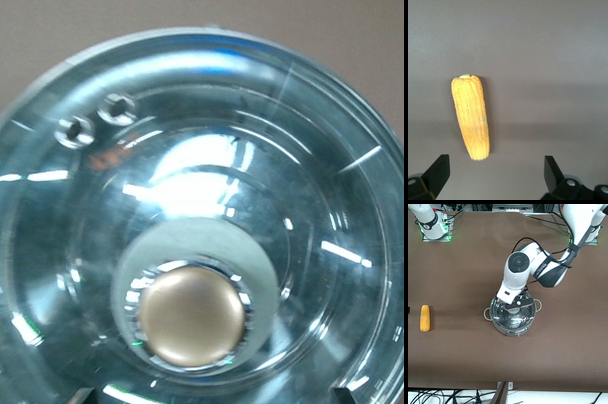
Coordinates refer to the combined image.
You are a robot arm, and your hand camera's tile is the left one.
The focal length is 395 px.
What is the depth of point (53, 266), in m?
0.216
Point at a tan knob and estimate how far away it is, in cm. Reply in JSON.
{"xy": [193, 316], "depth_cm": 14.2}
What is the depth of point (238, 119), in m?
0.201
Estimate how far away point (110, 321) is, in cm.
23.2
